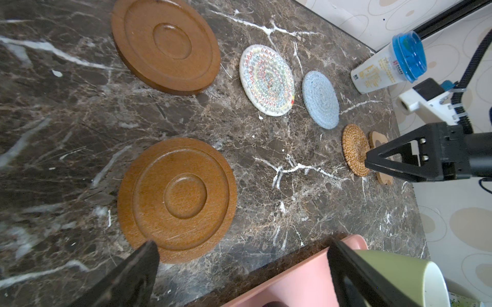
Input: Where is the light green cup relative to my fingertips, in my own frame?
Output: Move the gripper 19.3 centimetres right, 11.3 centimetres down and 5.2 centimetres forward.
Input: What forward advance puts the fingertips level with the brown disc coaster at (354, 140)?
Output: 27.4 centimetres forward.
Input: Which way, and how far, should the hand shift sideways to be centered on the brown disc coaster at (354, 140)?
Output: My estimate is 23.8 centimetres right.
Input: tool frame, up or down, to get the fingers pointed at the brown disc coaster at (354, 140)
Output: To aim directly at the brown disc coaster at (354, 140), the end effector must shift, in its own frame, down.
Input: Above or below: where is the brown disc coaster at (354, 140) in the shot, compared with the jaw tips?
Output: In the shot, the brown disc coaster at (354, 140) is above the jaw tips.
